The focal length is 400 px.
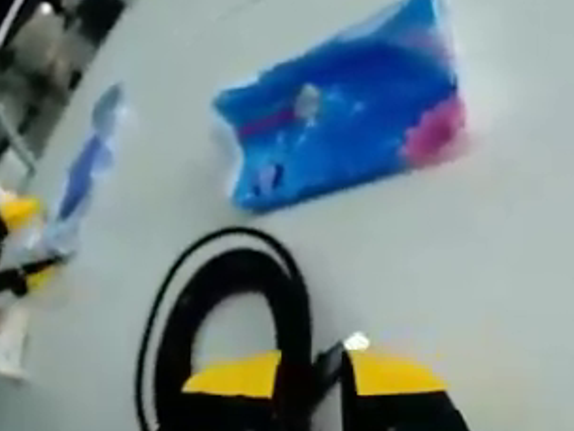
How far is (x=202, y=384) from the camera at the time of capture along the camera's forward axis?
0.282 ft

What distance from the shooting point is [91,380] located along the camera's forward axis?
9.70 inches

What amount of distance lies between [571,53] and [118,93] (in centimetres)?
43.9

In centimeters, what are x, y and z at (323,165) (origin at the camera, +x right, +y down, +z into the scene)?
(1.7, -2.3, 18.5)

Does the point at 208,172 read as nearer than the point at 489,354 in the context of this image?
No

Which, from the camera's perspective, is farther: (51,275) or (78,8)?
(78,8)

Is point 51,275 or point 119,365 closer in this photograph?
point 119,365

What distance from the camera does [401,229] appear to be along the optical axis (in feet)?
0.498

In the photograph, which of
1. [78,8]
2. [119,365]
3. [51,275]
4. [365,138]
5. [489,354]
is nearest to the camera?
[489,354]

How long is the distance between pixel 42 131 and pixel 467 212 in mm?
4850

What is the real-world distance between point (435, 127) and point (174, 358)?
0.533 feet

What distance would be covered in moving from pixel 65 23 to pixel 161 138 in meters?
4.297

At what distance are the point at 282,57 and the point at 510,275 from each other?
0.217 meters

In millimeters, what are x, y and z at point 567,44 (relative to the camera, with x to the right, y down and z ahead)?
(122, -71, 130)

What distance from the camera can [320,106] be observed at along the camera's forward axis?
194mm

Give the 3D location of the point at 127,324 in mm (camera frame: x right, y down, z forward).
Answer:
(-105, 74, 245)

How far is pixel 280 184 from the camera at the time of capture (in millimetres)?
198

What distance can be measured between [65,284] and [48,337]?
5.7cm

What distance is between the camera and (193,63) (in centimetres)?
37.8

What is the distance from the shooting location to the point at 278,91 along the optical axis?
201 mm

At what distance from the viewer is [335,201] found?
180 mm

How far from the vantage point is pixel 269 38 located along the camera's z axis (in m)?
0.298

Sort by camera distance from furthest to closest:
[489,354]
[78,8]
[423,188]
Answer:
[78,8] → [423,188] → [489,354]
